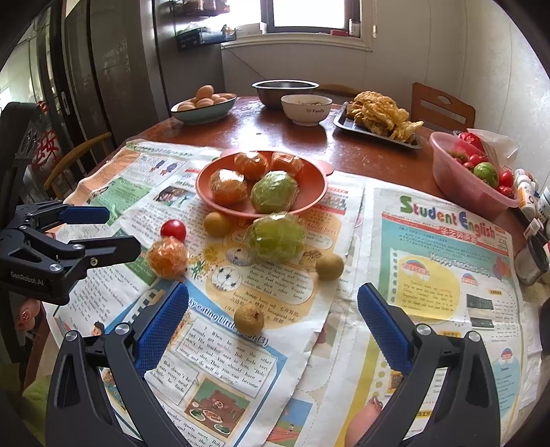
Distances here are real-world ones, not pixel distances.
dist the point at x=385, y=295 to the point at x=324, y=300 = 2 inches
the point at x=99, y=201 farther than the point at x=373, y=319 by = 7 inches
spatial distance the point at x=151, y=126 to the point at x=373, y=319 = 42 inches
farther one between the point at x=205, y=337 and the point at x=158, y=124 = the point at x=158, y=124
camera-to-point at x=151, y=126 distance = 31 inches
